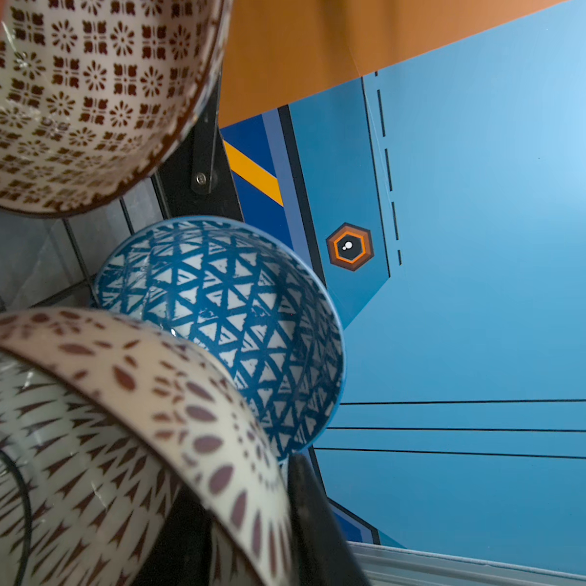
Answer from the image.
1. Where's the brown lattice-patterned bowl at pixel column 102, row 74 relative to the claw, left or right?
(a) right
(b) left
(b)
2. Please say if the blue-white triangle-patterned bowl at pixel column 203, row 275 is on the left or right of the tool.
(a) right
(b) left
(b)
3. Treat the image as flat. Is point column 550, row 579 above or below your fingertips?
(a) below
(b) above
(a)
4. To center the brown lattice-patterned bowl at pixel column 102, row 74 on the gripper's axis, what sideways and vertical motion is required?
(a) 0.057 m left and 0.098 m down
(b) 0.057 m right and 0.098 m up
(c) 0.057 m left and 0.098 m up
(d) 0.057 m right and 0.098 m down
(c)
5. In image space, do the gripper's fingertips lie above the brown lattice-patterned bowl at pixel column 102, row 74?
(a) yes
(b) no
(b)
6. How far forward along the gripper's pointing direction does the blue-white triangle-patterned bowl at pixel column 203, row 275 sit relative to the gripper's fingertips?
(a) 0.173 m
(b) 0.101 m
(b)
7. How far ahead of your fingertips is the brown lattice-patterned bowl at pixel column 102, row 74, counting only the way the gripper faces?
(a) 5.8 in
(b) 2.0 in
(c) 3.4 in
(c)
